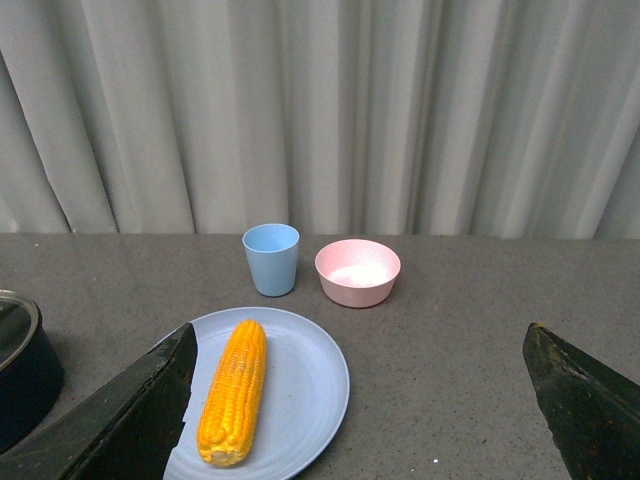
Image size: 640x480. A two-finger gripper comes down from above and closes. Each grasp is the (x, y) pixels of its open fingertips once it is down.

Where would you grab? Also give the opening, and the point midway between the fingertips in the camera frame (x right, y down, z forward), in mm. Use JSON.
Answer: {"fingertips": [[239, 258], [304, 253]], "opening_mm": 90, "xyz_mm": [-67, 15, 558]}

